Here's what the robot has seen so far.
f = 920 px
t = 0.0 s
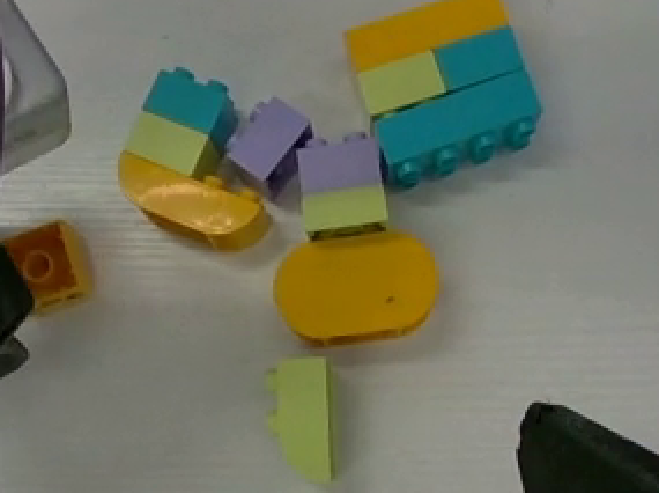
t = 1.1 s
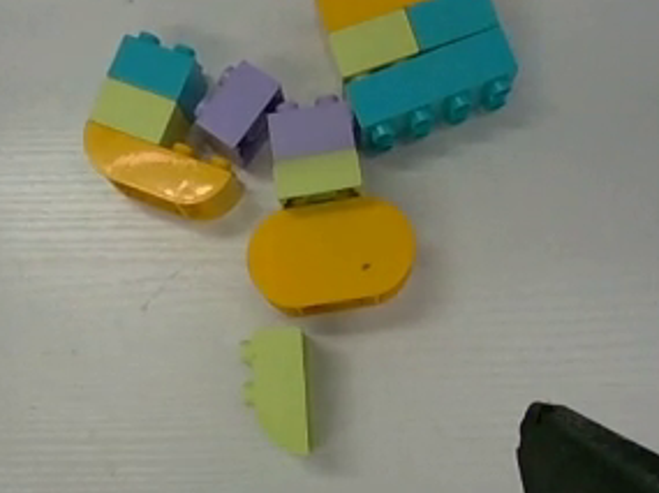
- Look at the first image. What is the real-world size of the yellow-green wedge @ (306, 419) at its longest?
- 1.7 inches, roughly.
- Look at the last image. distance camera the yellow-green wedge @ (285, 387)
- The depth is 13.3 inches.
